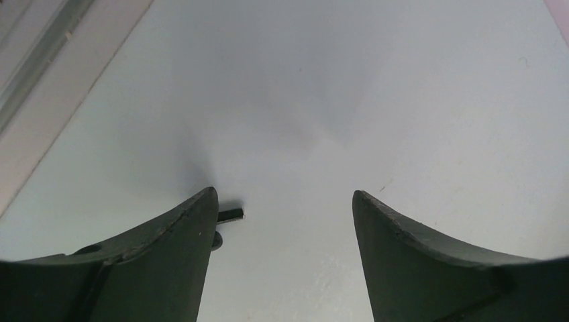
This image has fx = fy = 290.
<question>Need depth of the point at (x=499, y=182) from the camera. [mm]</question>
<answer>The z-distance from the camera to the point at (x=499, y=182) is 227 mm.</answer>
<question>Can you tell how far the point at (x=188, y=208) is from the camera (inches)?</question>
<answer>In camera coordinates, the point at (x=188, y=208) has a depth of 4.5 in.</answer>
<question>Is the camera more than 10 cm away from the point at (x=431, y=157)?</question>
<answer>yep</answer>
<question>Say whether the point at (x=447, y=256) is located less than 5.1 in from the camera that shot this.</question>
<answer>yep</answer>
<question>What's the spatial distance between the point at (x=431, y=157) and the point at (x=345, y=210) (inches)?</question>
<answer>The distance of the point at (x=431, y=157) from the point at (x=345, y=210) is about 2.9 in.</answer>
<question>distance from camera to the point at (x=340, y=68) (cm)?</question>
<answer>The point at (x=340, y=68) appears at a camera distance of 16.0 cm.</answer>
